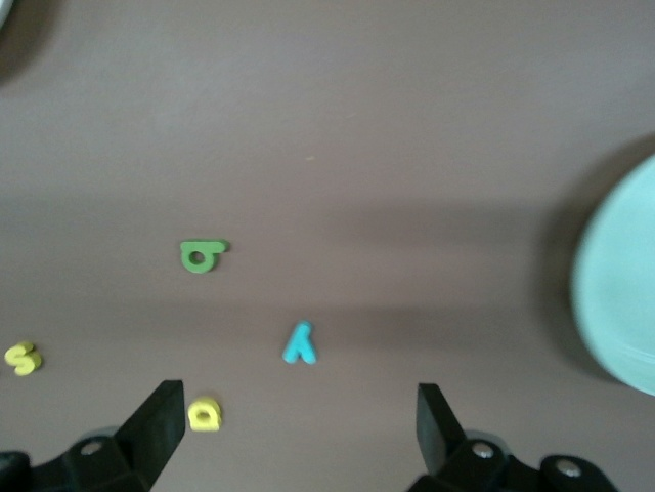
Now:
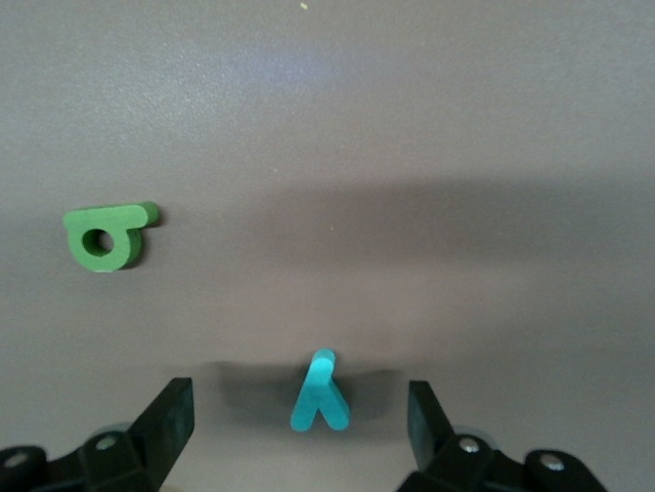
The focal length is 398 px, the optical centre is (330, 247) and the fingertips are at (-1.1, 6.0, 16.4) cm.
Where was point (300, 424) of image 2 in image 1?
[289, 359]
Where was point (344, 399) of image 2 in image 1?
[314, 347]
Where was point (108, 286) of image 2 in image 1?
[199, 280]
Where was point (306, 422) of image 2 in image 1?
[292, 358]
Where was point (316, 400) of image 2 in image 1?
[299, 347]
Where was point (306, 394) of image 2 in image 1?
[294, 342]
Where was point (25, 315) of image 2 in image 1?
[151, 292]
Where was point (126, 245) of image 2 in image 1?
[211, 260]
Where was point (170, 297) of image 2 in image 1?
[229, 288]
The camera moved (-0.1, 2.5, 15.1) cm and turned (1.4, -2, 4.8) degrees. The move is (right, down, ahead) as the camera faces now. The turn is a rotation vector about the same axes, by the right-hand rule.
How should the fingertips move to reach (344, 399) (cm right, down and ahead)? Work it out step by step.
In image 1: (314, 347)
Lens distortion: small
Without the rotation = (314, 347) rotated by (-1.4, 2, -4.8) degrees = (337, 358)
Shift in y = 358 - 399 = -41 px
Pixels from centre = 358 - 247 = 111 px
Depth = (focal length * move down - pixels from centre * move ahead) / shift = (398 * 2.5 - 111 * 15.1) / (-41) = (995 - 1676.1) / (-41) = -681.1 / (-41) = 16.6 cm
Right of the camera = (x - centre x) * depth / focal length = (344 - 330) * 16.6 / 398 = 0.6 cm
Down from the camera = (y - centre y) * depth / focal length = (399 - 247) * 16.6 / 398 = 6.3 cm
From the fingertips = (right, down, depth) - fingertips = (0.6, 6.3, 16.6) - (-1.1, 6.0, 16.4) = (1.7, 0.3, 0.2) cm
Between the fingers? yes
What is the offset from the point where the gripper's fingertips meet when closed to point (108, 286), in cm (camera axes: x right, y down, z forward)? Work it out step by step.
In image 1: (199, 280)
Lens distortion: small
Without the rotation = (199, 280) rotated by (-1.4, 2, -4.8) degrees = (217, 300)
Shift in x = 217 - 108 = 109 px
Pixels from centre = 217 - 330 = -113 px
Depth = (focal length * move right - pixels from centre * move ahead) / shift = (398 * (-0.1) - (-113) * 15.1) / 109 = (-39.8 - (-1706.3)) / 109 = 1666.5 / 109 = 15.3 cm
Right of the camera = (x - centre x) * depth / focal length = (108 - 330) * 15.3 / 398 = -8.5 cm
Down from the camera = (y - centre y) * depth / focal length = (286 - 247) * 15.3 / 398 = 1.5 cm
From the fingertips = (right, down, depth) - fingertips = (-8.5, 1.5, 15.3) - (-1.1, 6.0, 16.4) = (-7.4, -4.5, -1.1) cm
Between the fingers? no
